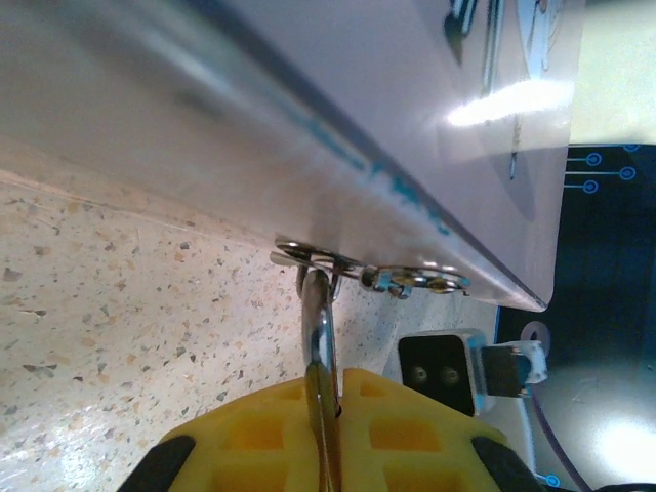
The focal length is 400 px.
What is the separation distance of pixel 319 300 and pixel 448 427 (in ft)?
0.096

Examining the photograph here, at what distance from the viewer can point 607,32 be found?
321 mm

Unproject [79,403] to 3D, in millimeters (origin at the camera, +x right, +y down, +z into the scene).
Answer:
(-61, 38, 96)

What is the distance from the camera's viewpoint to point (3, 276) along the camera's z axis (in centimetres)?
8.1

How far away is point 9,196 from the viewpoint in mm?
80

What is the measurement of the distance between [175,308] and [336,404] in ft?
0.220

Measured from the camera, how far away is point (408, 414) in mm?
70

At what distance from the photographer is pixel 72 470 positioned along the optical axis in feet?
0.317

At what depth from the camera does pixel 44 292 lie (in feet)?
0.286

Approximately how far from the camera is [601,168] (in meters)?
0.533

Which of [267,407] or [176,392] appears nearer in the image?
[267,407]

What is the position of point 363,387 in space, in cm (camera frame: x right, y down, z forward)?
(0.7, 2.9, 8.0)

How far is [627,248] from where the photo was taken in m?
0.520

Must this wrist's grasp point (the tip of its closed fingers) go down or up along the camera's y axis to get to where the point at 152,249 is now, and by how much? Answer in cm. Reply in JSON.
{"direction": "up", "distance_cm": 3.3}

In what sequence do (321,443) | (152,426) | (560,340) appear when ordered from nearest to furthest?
(321,443)
(152,426)
(560,340)

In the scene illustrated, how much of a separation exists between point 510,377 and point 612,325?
457 millimetres

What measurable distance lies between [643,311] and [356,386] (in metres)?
0.596

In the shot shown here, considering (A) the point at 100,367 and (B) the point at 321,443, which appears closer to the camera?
(B) the point at 321,443

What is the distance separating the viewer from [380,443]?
0.234 feet

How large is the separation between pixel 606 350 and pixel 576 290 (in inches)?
3.40

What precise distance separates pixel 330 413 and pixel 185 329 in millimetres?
69

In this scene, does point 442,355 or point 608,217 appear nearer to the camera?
point 442,355

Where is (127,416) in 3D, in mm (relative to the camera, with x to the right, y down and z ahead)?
(-54, 46, 107)

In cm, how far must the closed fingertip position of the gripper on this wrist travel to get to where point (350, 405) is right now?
2.2

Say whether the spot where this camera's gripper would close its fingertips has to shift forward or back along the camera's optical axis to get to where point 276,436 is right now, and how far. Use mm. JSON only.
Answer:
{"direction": "back", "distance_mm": 22}

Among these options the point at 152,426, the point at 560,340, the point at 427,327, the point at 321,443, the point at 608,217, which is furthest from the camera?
the point at 560,340

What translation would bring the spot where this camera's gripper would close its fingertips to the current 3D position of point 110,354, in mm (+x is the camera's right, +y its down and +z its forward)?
(-57, -6, 8)
